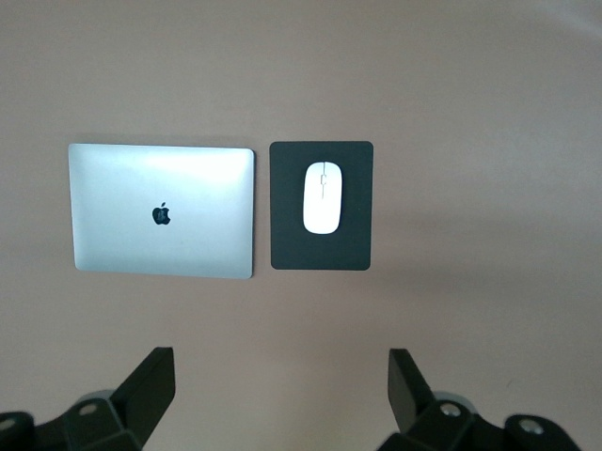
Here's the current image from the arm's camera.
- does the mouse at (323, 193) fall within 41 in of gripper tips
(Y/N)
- Y
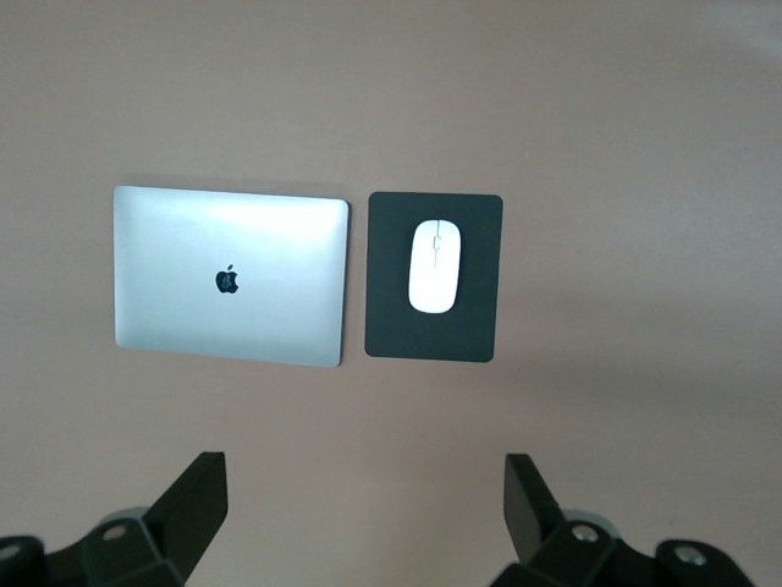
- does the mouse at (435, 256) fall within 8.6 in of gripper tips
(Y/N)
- N
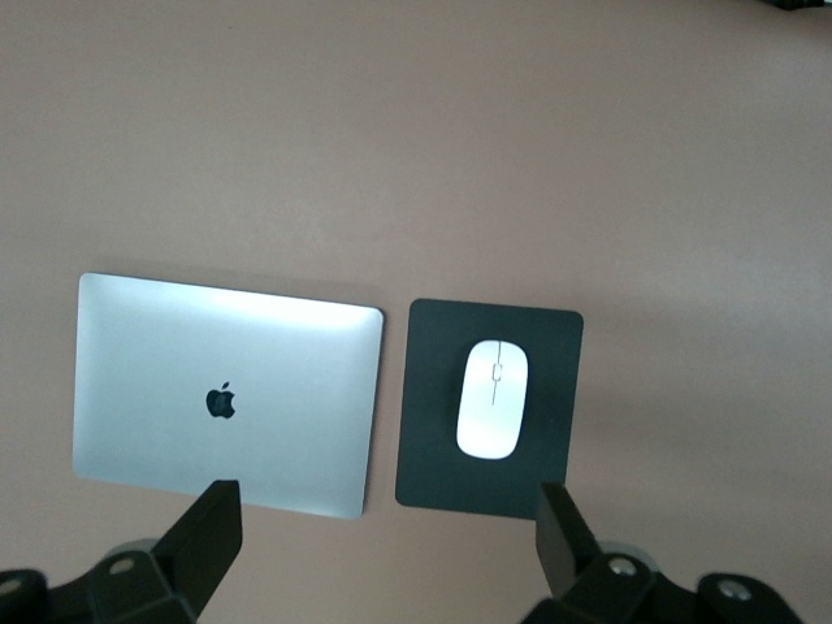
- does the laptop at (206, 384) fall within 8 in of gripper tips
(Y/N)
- N
